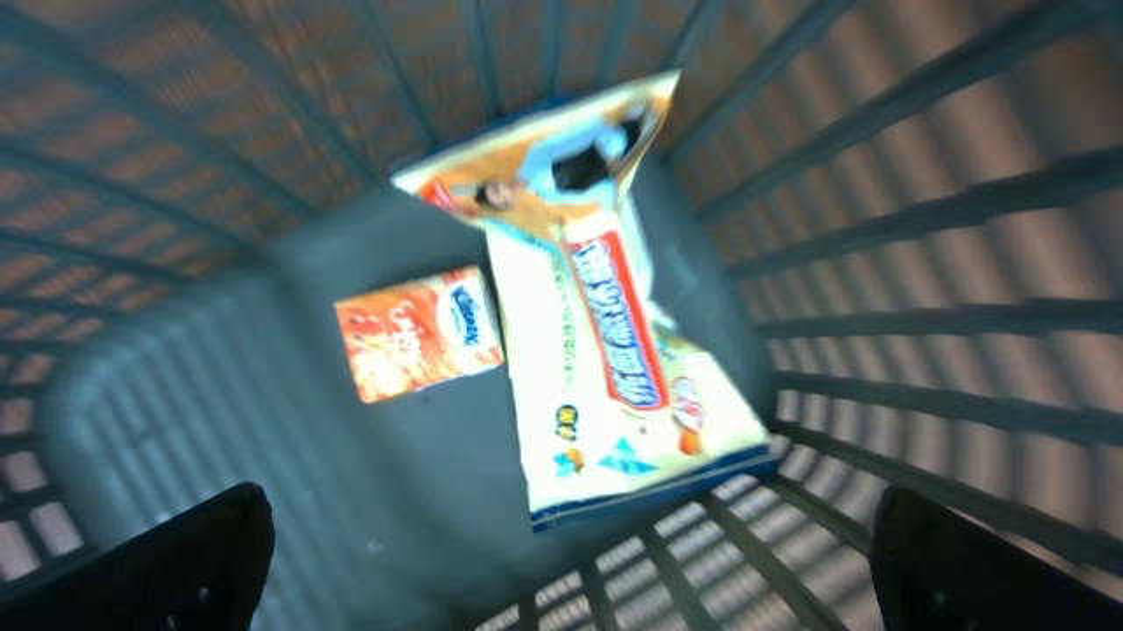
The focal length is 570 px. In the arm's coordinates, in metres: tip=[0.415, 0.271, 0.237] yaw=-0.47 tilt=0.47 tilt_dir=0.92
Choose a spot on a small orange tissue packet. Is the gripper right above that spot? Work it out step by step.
Small orange tissue packet: pixel (414, 325)
Spot straight below the gripper: (526, 385)
Gap right in the picture: about -0.056 m
Gap up in the picture: about 0.031 m
Picture right, in the arm's axes = (cos(yaw), sin(yaw)) = (cos(-0.47), sin(-0.47)) = (0.892, -0.453)
Picture up, in the arm's axes = (-sin(yaw), cos(yaw)) = (0.453, 0.892)
Move = gap right * picture right + gap up * picture up = -0.056 * (0.892, -0.453) + 0.031 * (0.453, 0.892) = (-0.036, 0.053) m
New position = tip + move = (0.415, 0.271) + (-0.036, 0.053) = (0.379, 0.324) m
Distance to move = sqrt((-0.036)^2 + 0.053^2) = 0.064 m
Lined up (within 0.02 m)? 0.064 >= 0.02, so no
